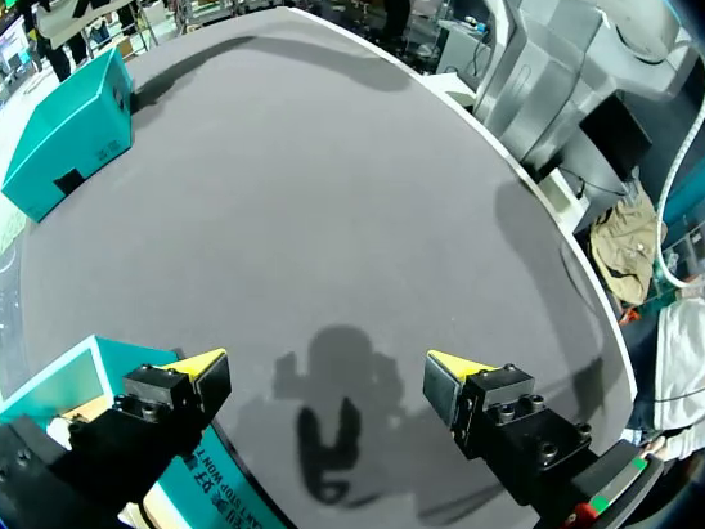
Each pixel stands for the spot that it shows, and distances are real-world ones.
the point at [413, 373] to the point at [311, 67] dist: 60.8 cm
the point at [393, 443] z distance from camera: 25.4 cm
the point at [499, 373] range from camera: 7.8 cm
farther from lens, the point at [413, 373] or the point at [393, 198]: the point at [393, 198]
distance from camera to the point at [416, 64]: 172.6 cm
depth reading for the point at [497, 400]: 6.9 cm
